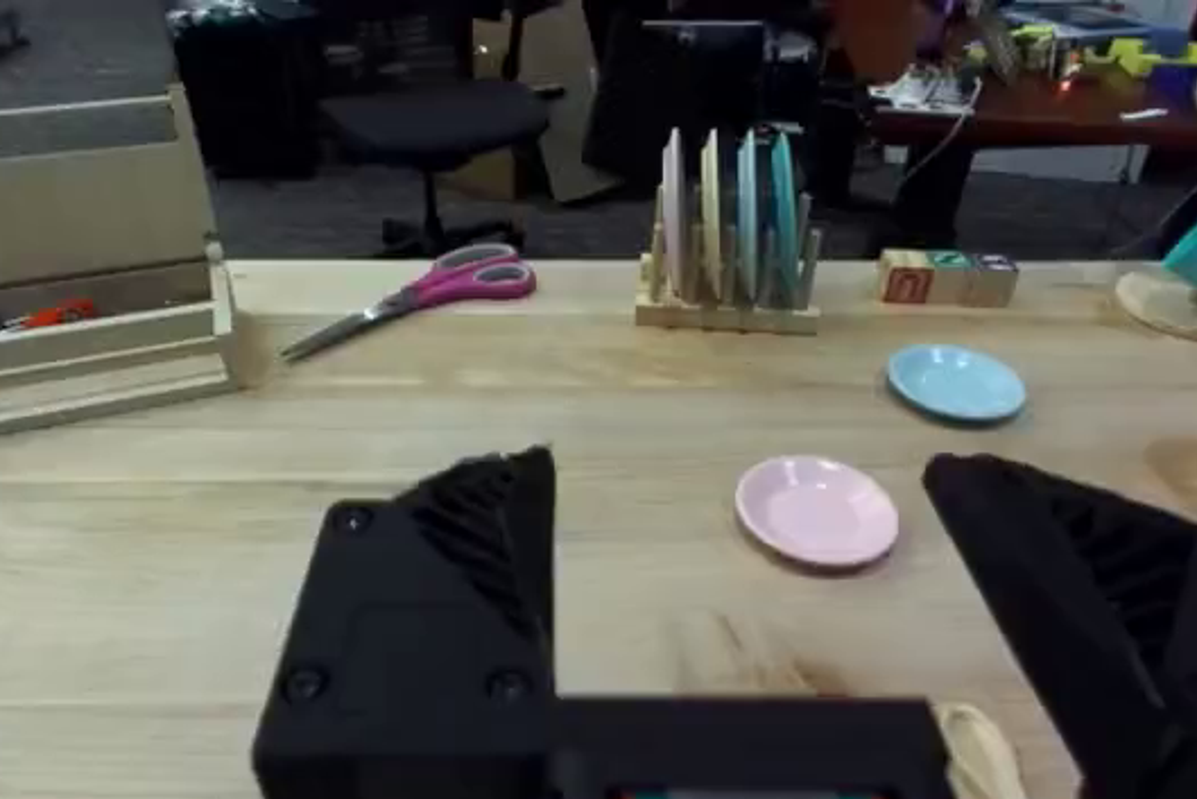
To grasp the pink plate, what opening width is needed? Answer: It measures about 79 millimeters.
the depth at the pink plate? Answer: 421 millimeters, roughly.
